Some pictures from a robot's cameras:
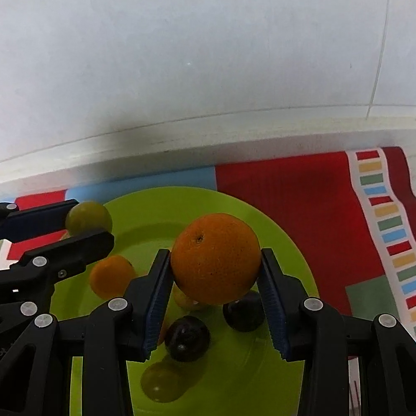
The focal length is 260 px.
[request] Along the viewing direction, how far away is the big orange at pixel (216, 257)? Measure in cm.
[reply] 9.8cm.
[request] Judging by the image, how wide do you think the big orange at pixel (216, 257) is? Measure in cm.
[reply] 3.8cm.
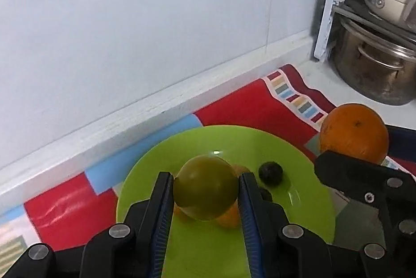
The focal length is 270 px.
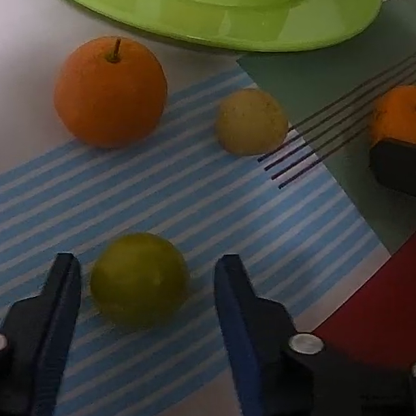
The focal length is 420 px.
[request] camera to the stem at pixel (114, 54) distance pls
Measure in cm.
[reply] 13.3cm.
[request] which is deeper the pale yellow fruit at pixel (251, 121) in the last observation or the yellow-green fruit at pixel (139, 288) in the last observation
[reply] The pale yellow fruit.
